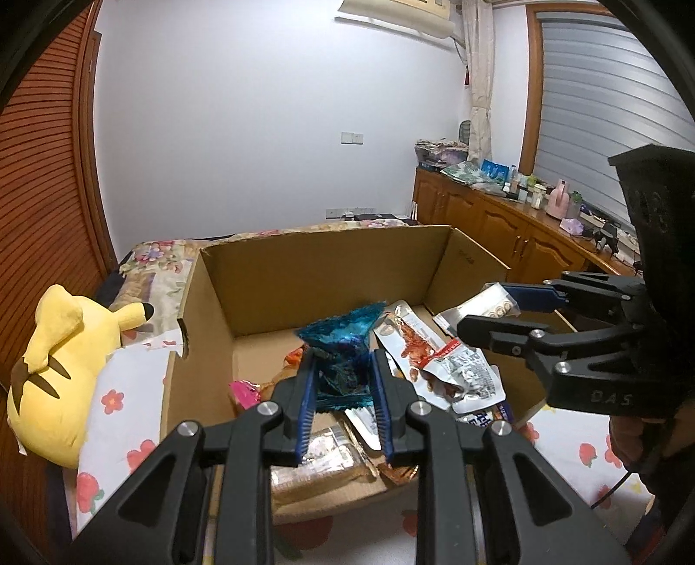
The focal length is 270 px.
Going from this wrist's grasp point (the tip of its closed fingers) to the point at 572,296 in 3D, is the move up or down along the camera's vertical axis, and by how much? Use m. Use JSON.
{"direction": "up", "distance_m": 0.029}

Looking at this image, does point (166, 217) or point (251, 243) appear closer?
point (251, 243)

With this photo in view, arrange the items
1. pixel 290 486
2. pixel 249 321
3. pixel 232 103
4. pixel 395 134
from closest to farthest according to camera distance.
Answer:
pixel 290 486, pixel 249 321, pixel 232 103, pixel 395 134

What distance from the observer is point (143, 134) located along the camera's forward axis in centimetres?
121.5

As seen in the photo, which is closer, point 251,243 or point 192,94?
point 251,243

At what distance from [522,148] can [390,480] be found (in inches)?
81.33

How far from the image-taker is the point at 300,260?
0.933 feet

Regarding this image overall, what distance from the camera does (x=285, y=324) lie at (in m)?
0.322

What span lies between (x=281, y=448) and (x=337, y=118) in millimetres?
2033

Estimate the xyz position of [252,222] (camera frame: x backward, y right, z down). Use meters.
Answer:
(-1.916, -0.709, -0.505)

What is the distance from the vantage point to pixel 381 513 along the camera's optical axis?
0.521 feet

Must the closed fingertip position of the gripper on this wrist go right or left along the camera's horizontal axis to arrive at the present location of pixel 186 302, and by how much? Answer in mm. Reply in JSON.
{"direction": "left", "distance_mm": 118}

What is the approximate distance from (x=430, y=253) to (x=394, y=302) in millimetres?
83

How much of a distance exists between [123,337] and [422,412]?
718 mm

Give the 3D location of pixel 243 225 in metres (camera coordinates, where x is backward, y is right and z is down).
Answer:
(-1.900, -0.778, -0.481)

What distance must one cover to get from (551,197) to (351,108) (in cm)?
148.9

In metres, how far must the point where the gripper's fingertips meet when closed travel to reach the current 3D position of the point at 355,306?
0.214

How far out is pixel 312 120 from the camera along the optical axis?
5.282 ft

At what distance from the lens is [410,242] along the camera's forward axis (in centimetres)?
31.7

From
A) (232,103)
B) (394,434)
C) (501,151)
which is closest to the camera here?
(394,434)

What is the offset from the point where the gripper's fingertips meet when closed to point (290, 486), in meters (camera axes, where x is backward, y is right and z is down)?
(-0.029, -0.041, 0.116)

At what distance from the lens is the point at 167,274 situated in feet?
2.845

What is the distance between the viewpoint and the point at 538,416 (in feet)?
0.741

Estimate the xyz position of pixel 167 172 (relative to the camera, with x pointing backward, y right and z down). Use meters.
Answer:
(-1.453, -1.266, -0.820)

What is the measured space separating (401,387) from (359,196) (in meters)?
2.134

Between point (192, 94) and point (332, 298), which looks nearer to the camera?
point (332, 298)

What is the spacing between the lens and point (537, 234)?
110.9 centimetres
